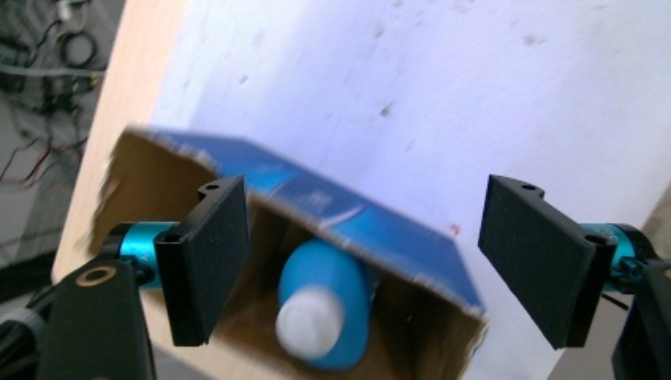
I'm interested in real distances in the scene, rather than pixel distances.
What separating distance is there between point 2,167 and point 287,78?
1.50 meters

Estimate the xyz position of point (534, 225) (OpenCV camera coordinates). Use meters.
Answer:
(0.048, 0.009, 0.083)

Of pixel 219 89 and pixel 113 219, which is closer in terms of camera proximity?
pixel 113 219

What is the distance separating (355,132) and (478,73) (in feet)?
0.42

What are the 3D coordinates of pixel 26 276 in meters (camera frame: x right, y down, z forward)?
(-0.959, 0.267, 1.056)

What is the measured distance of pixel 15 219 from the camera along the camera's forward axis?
1.29 m

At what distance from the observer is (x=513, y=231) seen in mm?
91

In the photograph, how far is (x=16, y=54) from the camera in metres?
1.19

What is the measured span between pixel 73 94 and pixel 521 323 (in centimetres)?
145.3

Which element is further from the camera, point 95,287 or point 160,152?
point 160,152

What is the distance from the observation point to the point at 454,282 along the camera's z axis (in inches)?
8.42

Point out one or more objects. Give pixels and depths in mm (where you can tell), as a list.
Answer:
- white cap [326, 309]: 175 mm
- open blue cardboard box [348, 217]

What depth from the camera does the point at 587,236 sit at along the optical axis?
71 millimetres

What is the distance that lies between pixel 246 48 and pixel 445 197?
0.844 ft

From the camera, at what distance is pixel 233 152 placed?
10.86 inches

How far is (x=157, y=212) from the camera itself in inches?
11.39

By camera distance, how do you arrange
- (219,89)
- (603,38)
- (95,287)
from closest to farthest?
(95,287), (603,38), (219,89)

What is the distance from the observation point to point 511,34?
31.1 centimetres
